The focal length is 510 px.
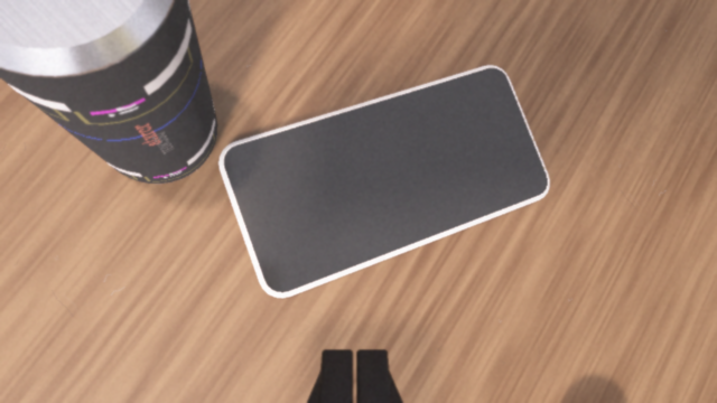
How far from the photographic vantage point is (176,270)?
0.756 feet

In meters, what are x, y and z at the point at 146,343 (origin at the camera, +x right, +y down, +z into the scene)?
(-0.093, 0.062, 0.224)

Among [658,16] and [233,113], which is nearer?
[233,113]

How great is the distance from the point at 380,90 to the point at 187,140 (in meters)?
0.110

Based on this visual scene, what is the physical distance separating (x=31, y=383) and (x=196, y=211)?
97 millimetres

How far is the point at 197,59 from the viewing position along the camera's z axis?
158 millimetres

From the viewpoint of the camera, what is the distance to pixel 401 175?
0.819ft

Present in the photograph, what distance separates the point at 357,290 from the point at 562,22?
0.192 meters

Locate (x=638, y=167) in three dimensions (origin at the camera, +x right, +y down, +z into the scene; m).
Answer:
(0.157, -0.019, 0.286)

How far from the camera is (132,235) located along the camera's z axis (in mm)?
229

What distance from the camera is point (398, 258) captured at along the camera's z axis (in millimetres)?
252

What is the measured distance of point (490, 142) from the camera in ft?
0.858

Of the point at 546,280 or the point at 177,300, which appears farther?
the point at 546,280

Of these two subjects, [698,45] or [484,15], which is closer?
[484,15]

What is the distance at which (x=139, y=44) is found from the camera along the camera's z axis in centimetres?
11.3

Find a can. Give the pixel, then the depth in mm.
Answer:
[115, 80], 119 mm

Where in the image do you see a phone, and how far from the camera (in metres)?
(381, 178), 0.247 metres

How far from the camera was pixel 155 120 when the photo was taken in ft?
0.504

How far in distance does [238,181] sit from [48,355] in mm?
107
